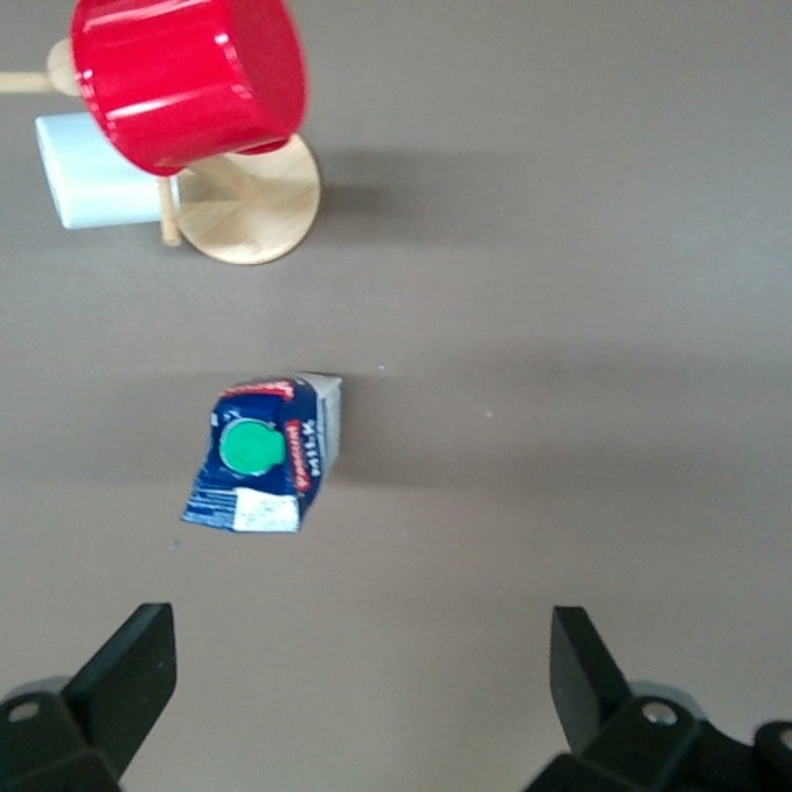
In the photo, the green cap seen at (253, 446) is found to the left of the gripper.
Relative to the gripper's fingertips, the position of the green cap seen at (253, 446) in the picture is higher.
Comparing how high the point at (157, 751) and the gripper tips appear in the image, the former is lower.
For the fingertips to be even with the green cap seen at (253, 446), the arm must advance 0.21 m.
